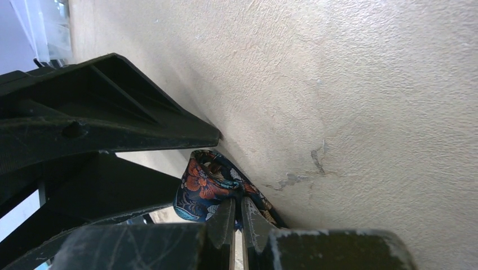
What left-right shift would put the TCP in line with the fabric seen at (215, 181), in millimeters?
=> Should be 14 mm to the left.
